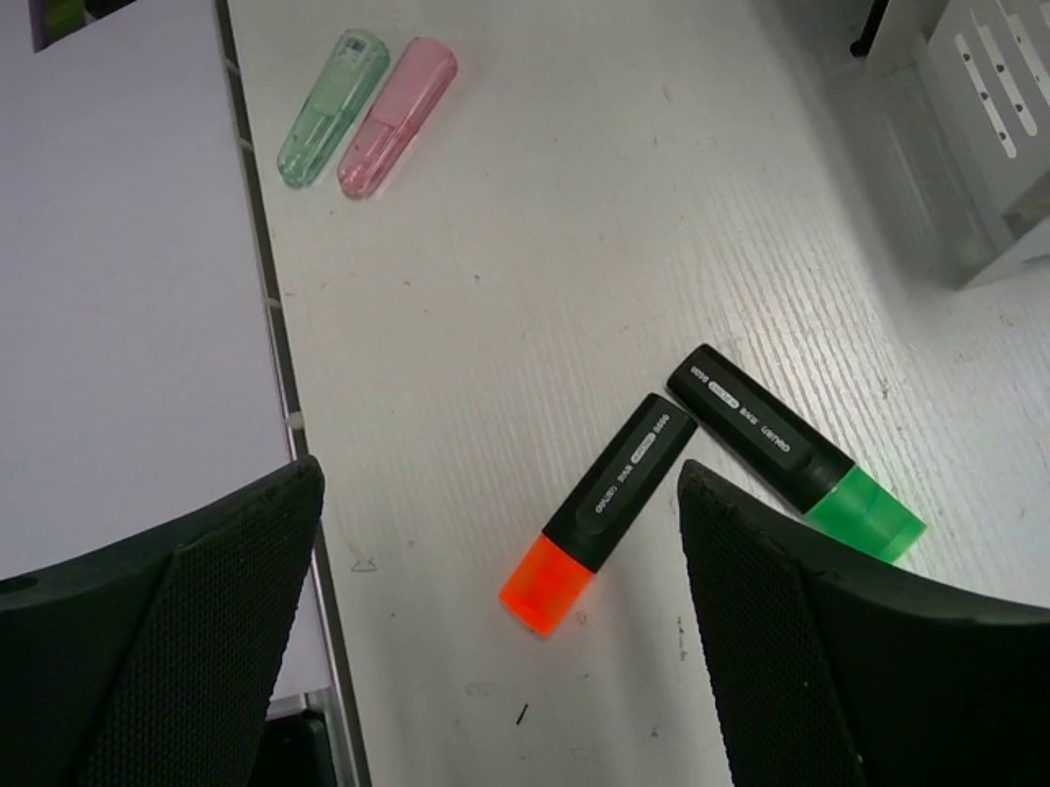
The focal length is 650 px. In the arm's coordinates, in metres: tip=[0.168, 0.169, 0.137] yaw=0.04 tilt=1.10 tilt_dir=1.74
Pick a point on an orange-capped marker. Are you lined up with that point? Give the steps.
Orange-capped marker: pixel (620, 492)
Spot straight below the gripper: (574, 499)
Error right in the picture ≈ 0.018 m
Error up in the picture ≈ 0.002 m
Picture right, in the arm's axes = (cos(yaw), sin(yaw)) = (cos(0.04), sin(0.04)) = (0.999, 0.040)
Picture up, in the arm's axes = (-sin(yaw), cos(yaw)) = (-0.040, 0.999)
Move = error right * picture right + error up * picture up = 0.018 * (0.999, 0.040) + 0.002 * (-0.040, 0.999) = (0.018, 0.003) m
New position = tip + move = (0.168, 0.169) + (0.018, 0.003) = (0.186, 0.172) m
Length of the move = sqrt(0.018^2 + 0.003^2) = 0.018 m
Lined up (within 0.02 m)? 0.018 < 0.02, so yes
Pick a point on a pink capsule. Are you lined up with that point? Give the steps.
Pink capsule: pixel (401, 113)
Spot straight below the gripper: (574, 499)
Error right in the picture ≈ -0.085 m
Error up in the picture ≈ 0.185 m
Picture right, in the arm's axes = (cos(yaw), sin(yaw)) = (cos(0.04), sin(0.04)) = (0.999, 0.040)
Picture up, in the arm's axes = (-sin(yaw), cos(yaw)) = (-0.040, 0.999)
Move = error right * picture right + error up * picture up = -0.085 * (0.999, 0.040) + 0.185 * (-0.040, 0.999) = (-0.092, 0.181) m
New position = tip + move = (0.168, 0.169) + (-0.092, 0.181) = (0.076, 0.350) m
Length of the move = sqrt((-0.092)^2 + 0.181^2) = 0.203 m
Lined up (within 0.02 m)? 0.203 >= 0.02, so no
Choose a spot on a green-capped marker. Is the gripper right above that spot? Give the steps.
Green-capped marker: pixel (794, 468)
Spot straight below the gripper: (574, 499)
Error right in the picture ≈ 0.082 m
Error up in the picture ≈ 0.011 m
Picture right, in the arm's axes = (cos(yaw), sin(yaw)) = (cos(0.04), sin(0.04)) = (0.999, 0.040)
Picture up, in the arm's axes = (-sin(yaw), cos(yaw)) = (-0.040, 0.999)
Move = error right * picture right + error up * picture up = 0.082 * (0.999, 0.040) + 0.011 * (-0.040, 0.999) = (0.081, 0.014) m
New position = tip + move = (0.168, 0.169) + (0.081, 0.014) = (0.249, 0.183) m
Length of the move = sqrt(0.081^2 + 0.014^2) = 0.082 m
Lined up (within 0.02 m)? 0.082 >= 0.02, so no
